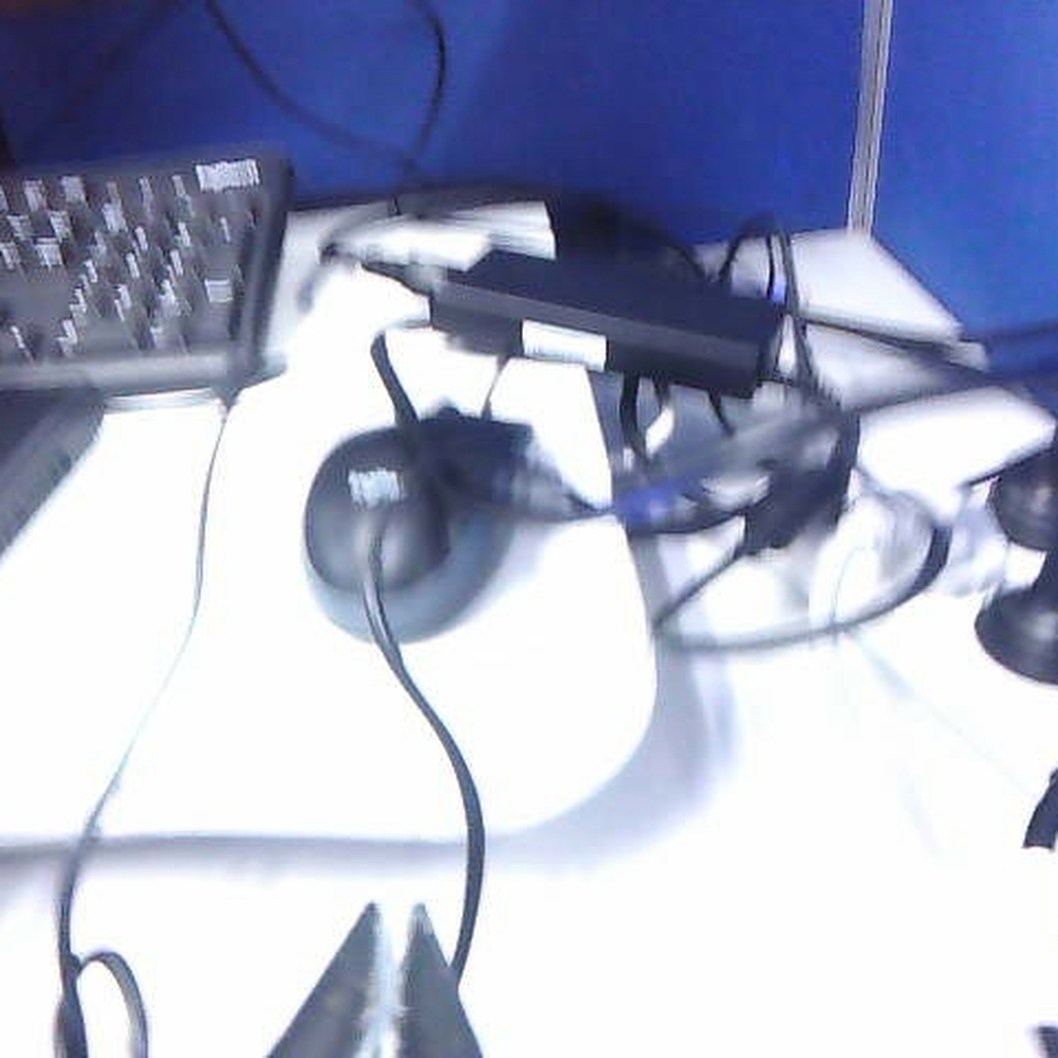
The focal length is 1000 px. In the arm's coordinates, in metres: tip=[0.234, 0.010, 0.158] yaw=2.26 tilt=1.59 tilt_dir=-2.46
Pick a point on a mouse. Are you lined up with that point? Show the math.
Mouse: at (446, 541)
Spot straight below the gripper: below the picture
Offset right in the picture ≈ -0.011 m
Offset up in the picture ≈ 0.153 m
Picture right, in the arm's axes = (cos(yaw), sin(yaw)) = (cos(2.26), sin(2.26)) = (-0.636, 0.772)
Picture up, in the arm's axes = (-sin(yaw), cos(yaw)) = (-0.772, -0.636)
Move = offset right · picture right + offset up · picture up = -0.011 · (-0.636, 0.772) + 0.153 · (-0.772, -0.636) = (-0.111, -0.106) m
Target = tip + move = (0.234, 0.010) + (-0.111, -0.106) = (0.123, -0.096) m
Length of the move = √((-0.111)² + (-0.106)²) = 0.153 m
Lined up (within 0.02 m)? 0.153 ≥ 0.02, so no
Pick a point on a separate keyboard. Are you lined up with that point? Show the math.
Separate keyboard: at (109, 276)
Spot straight below the gripper: below the picture
Offset right in the picture ≈ -0.166 m
Offset up in the picture ≈ 0.361 m
Picture right, in the arm's axes = (cos(yaw), sin(yaw)) = (cos(2.26), sin(2.26)) = (-0.636, 0.772)
Picture up, in the arm's axes = (-sin(yaw), cos(yaw)) = (-0.772, -0.636)
Move = offset right · picture right + offset up · picture up = -0.166 · (-0.636, 0.772) + 0.361 · (-0.772, -0.636) = (-0.173, -0.358) m
Target = tip + move = (0.234, 0.010) + (-0.173, -0.358) = (0.061, -0.348) m
Length of the move = √((-0.173)² + (-0.358)²) = 0.398 m
Lined up (within 0.02 m)? 0.398 ≥ 0.02, so no
